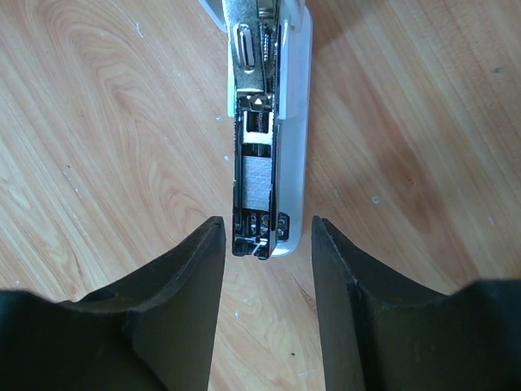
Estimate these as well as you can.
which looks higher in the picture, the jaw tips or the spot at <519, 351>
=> the jaw tips
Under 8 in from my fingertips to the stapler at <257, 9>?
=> yes
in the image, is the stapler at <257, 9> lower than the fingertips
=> no
